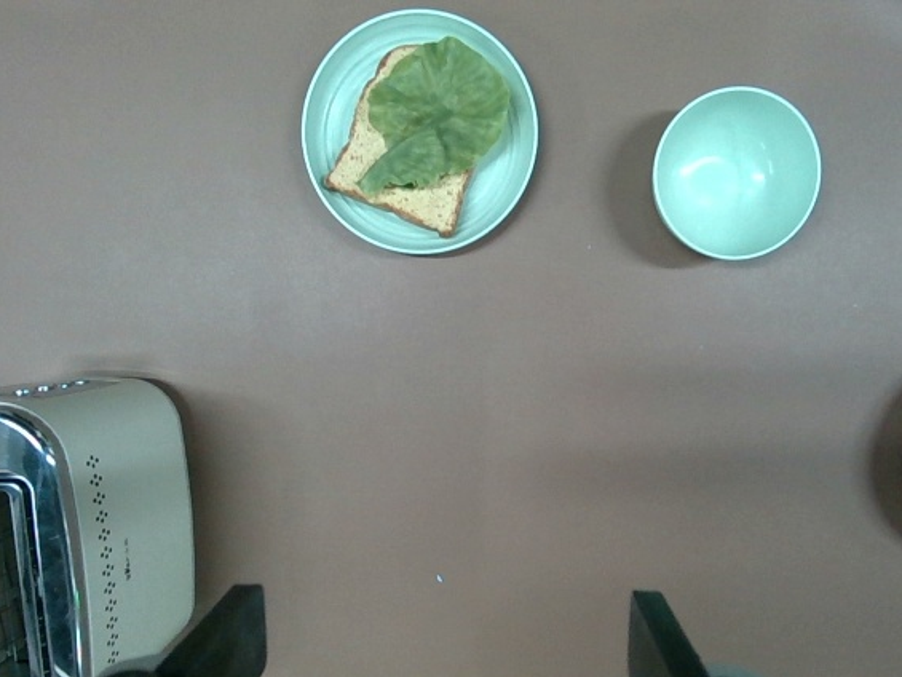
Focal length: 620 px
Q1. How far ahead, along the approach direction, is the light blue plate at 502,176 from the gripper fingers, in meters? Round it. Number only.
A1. 0.39

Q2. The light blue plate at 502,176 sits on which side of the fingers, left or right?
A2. right

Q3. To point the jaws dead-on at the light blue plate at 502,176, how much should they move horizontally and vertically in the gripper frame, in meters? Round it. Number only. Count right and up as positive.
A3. 0.02, 0.21

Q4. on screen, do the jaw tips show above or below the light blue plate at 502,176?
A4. below

